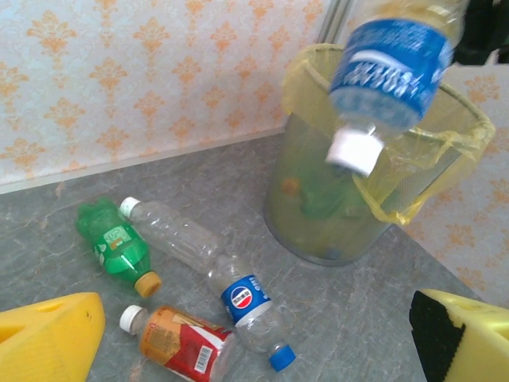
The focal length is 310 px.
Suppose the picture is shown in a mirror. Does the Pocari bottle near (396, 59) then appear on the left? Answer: yes
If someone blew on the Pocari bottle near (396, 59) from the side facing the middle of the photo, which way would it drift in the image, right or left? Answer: right
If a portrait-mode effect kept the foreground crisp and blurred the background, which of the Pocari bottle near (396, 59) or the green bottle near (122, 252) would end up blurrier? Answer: the green bottle
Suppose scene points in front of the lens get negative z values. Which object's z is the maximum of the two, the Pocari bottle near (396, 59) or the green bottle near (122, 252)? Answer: the Pocari bottle
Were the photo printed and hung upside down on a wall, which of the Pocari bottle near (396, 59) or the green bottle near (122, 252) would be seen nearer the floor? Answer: the Pocari bottle
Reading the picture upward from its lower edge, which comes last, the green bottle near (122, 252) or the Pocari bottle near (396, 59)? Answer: the Pocari bottle
